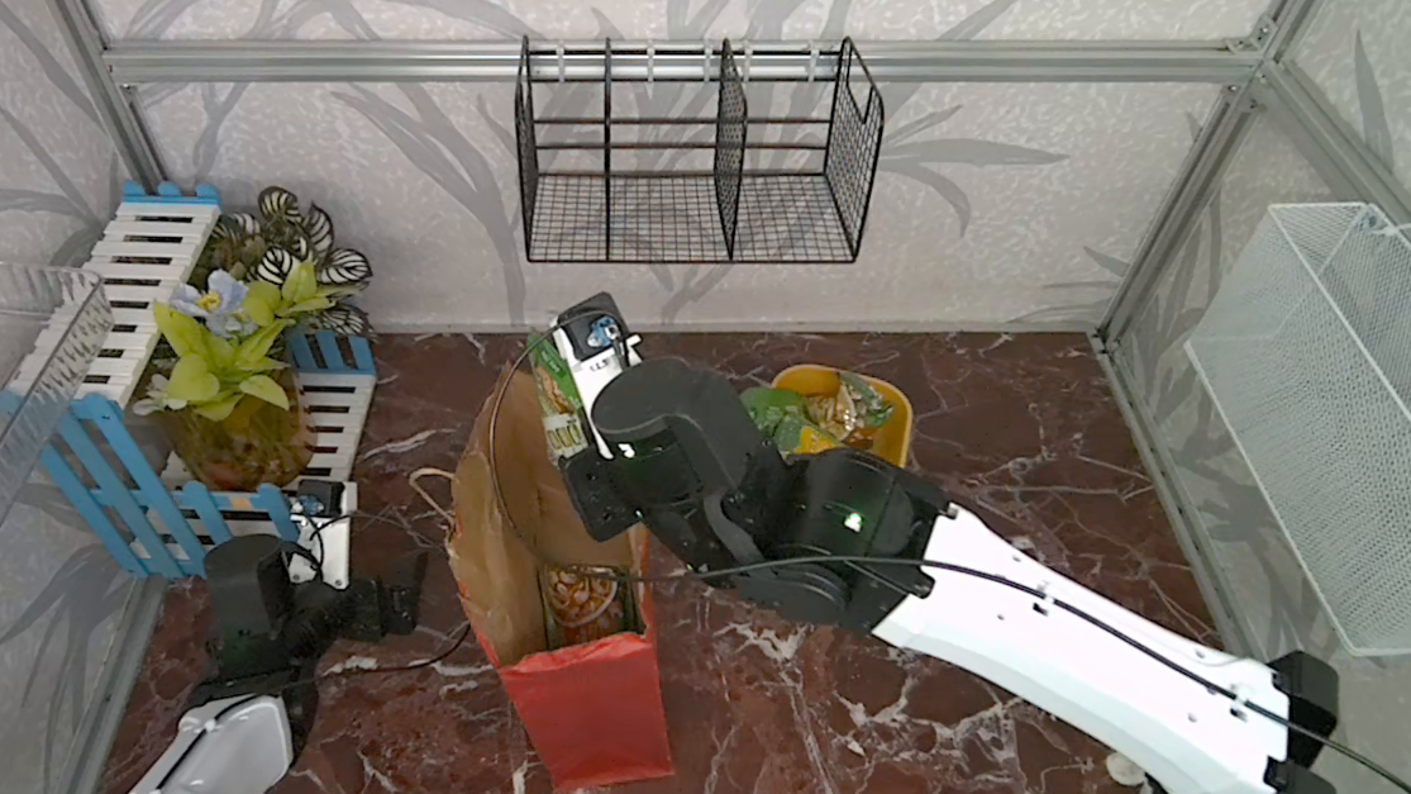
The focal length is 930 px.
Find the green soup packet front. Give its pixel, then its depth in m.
(585, 602), 0.959 m
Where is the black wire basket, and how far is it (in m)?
(625, 153), 1.083 m
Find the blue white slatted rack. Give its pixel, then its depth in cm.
(74, 407), 79.3 cm
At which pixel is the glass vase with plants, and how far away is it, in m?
(271, 264), 0.899 m
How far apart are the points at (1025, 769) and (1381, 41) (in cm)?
74.0
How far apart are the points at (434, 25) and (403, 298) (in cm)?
38.5
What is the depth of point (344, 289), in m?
0.93
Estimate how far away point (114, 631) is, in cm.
101.4
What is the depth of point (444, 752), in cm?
88.4
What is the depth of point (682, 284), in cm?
122.7
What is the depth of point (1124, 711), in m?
0.43
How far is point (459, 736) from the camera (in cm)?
89.5
